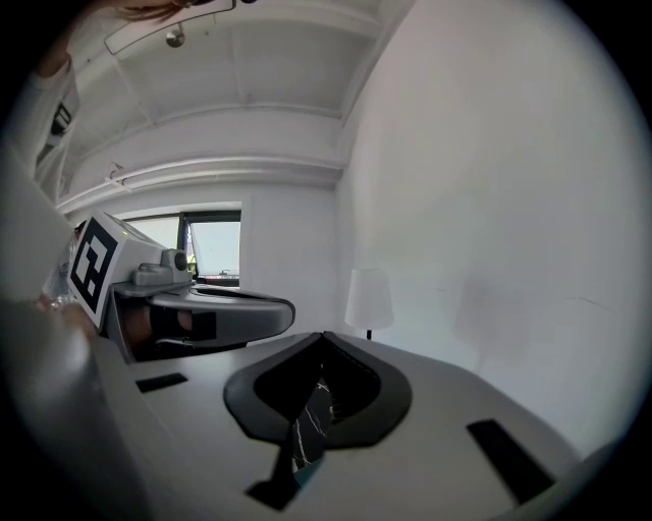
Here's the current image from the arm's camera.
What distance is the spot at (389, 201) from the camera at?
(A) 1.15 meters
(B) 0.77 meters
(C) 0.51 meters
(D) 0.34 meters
B
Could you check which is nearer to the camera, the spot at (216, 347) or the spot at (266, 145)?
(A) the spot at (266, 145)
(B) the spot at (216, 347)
B
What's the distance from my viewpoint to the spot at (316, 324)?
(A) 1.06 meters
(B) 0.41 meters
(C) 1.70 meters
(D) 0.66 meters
C
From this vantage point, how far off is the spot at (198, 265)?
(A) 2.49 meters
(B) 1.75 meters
B
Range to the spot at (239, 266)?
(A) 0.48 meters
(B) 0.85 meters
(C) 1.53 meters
C
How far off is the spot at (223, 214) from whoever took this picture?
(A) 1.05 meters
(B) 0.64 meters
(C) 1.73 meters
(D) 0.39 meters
C
